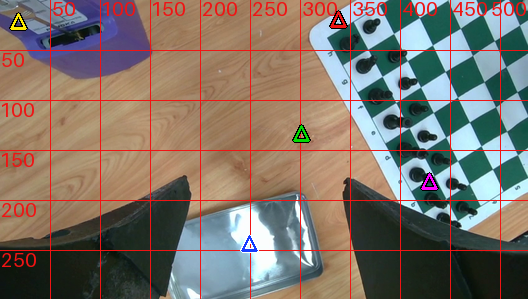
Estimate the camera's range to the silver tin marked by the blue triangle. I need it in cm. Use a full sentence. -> The photo places the silver tin marked by the blue triangle at a depth of 33.9 cm.
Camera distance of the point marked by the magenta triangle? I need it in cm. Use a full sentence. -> The z-distance from the camera to the point marked by the magenta triangle is 31.9 cm.
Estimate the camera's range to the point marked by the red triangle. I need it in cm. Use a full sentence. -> The camera is separated from the point marked by the red triangle by 31.6 cm.
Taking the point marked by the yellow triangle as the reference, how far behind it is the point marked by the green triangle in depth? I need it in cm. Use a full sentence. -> Along the viewing axis, the point marked by the green triangle lies beyond the point marked by the yellow triangle by 12.8 cm.
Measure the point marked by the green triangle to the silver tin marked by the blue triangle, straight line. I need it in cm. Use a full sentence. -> The actual distance between the point marked by the green triangle and the silver tin marked by the blue triangle is close to 15.2 cm.
